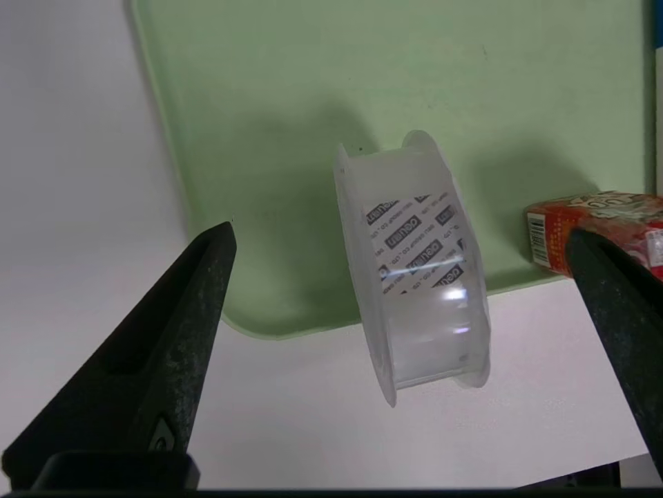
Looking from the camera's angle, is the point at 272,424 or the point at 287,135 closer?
the point at 287,135

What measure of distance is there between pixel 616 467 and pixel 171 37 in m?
0.371

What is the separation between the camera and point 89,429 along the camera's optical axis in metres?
0.068

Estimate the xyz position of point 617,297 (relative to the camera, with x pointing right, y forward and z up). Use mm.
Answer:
(63, 94, -11)

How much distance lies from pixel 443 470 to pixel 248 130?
229 millimetres

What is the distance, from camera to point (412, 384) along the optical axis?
6.28 inches

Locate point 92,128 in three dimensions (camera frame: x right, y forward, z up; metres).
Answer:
(-0.112, 0.217, 0.056)

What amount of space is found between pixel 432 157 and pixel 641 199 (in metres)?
0.112

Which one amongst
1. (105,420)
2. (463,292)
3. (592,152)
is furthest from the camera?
(592,152)

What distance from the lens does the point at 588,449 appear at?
275 millimetres

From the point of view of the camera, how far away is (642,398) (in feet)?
0.279

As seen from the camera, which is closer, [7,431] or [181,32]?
[181,32]

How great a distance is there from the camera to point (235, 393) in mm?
249

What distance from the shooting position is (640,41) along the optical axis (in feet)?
0.728

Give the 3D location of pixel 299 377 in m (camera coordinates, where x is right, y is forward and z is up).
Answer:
(-0.017, 0.250, -0.072)

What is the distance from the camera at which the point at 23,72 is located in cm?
21.0

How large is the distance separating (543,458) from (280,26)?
294 mm

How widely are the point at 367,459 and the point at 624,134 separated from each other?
0.777 feet

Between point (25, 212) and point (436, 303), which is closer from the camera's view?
point (436, 303)

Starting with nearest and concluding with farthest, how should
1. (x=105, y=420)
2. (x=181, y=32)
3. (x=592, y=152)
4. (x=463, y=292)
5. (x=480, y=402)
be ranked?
(x=105, y=420) < (x=463, y=292) < (x=181, y=32) < (x=592, y=152) < (x=480, y=402)

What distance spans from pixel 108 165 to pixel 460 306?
0.585ft

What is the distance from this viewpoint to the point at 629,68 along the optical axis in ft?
0.736

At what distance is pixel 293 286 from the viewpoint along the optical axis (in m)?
0.238
